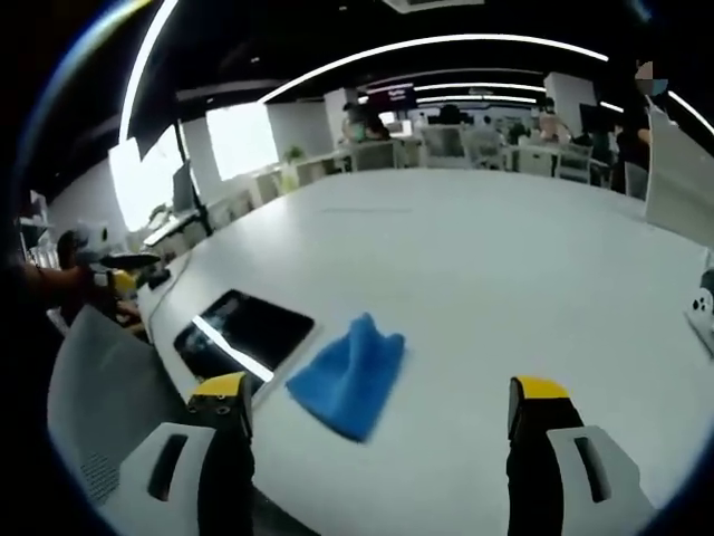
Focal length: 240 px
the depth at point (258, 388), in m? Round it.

about 0.20 m

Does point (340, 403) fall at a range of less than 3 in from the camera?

no

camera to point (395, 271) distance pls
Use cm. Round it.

about 34 cm

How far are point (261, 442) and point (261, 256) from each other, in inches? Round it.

about 16 in

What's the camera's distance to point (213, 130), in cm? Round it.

about 325 cm

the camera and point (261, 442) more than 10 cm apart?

yes

